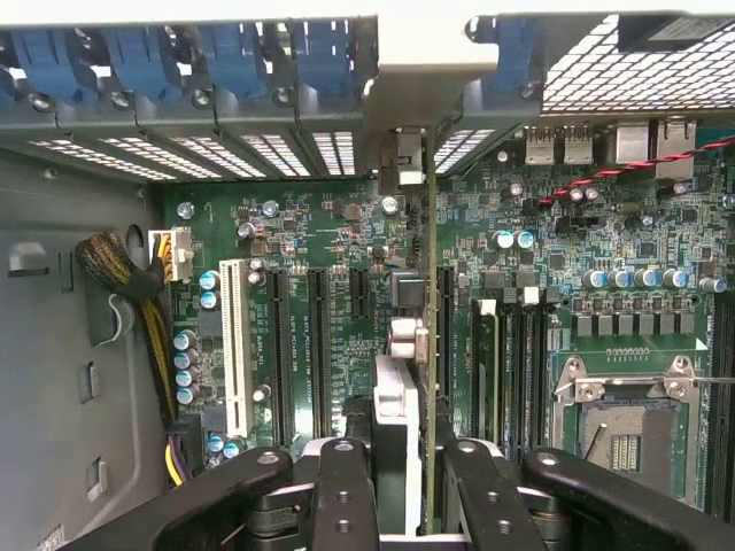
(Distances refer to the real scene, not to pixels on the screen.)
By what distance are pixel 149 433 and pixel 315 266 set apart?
4.44 inches

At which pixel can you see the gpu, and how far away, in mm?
[404, 392], 127 mm

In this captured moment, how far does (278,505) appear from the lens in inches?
3.71

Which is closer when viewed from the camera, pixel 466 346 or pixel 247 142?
pixel 247 142

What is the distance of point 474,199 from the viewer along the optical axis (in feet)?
0.732

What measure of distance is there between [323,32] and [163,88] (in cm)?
4.0

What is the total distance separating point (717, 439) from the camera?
0.763 ft

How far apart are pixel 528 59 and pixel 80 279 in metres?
0.165

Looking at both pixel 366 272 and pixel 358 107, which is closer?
pixel 358 107

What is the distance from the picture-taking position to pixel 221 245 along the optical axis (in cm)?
22.4

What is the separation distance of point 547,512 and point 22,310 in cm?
15.5

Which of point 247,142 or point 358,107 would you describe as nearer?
point 358,107

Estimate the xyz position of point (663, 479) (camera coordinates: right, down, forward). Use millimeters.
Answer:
(155, 104, 234)

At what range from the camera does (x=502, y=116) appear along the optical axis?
0.115m

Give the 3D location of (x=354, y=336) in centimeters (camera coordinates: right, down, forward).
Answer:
(-0.6, 2.8, 22.8)

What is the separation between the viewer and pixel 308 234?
0.735ft

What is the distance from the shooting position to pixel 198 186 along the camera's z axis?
0.726 feet

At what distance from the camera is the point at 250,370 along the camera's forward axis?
0.745 ft

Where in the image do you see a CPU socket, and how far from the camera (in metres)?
[626,419], 0.230 metres
